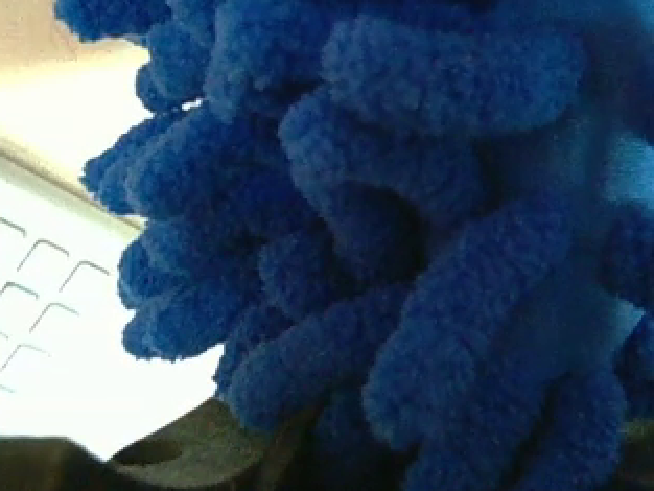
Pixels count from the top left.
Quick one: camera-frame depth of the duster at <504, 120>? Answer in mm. 65 millimeters
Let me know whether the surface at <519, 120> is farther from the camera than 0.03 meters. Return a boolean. true
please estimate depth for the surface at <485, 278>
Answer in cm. 7.0 centimeters
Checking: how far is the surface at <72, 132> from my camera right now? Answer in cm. 20.4 centimeters
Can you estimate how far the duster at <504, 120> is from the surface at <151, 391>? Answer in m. 0.185 meters
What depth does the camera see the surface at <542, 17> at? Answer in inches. 2.7 inches
